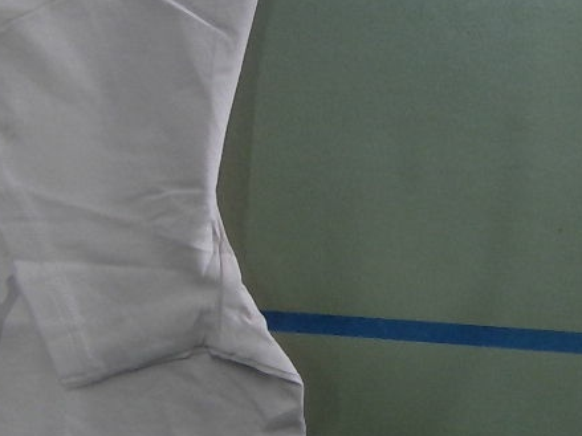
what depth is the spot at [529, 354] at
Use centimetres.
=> 28.3 cm.
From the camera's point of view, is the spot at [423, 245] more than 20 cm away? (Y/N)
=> Y.
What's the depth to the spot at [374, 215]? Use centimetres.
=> 29.2 cm.
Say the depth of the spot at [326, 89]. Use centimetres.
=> 29.4 cm.
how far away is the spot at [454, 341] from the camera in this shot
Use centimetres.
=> 28.8 cm.
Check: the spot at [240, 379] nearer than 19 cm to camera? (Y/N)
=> N.
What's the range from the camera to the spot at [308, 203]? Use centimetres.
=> 29.6 cm.
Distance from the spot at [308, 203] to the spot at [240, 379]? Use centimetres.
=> 9.0 cm.
